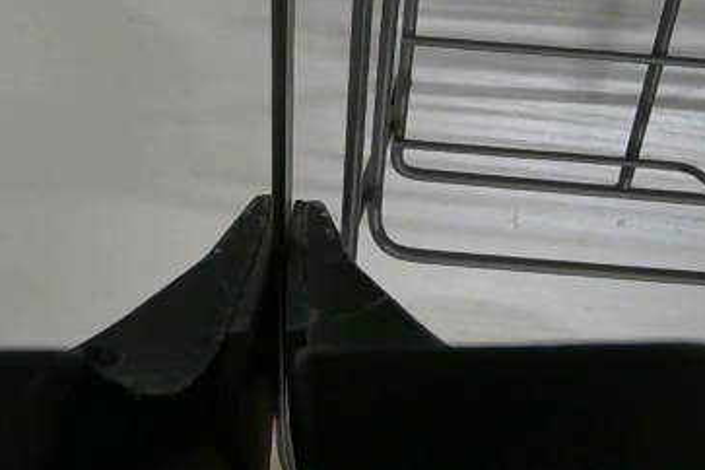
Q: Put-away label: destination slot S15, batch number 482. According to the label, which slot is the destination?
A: The destination is slot S15.
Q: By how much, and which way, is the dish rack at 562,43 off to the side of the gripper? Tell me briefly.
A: Should be 3.0 inches to the right.
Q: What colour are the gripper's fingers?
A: The gripper's fingers are black.
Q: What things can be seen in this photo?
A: A dark two-fingered gripper, a thin upright object between its fingers, a metal wire rack and a pale surface.
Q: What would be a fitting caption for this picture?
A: Gripper beside a wire rack
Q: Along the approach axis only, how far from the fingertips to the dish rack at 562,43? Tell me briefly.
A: Something like 2.8 inches.
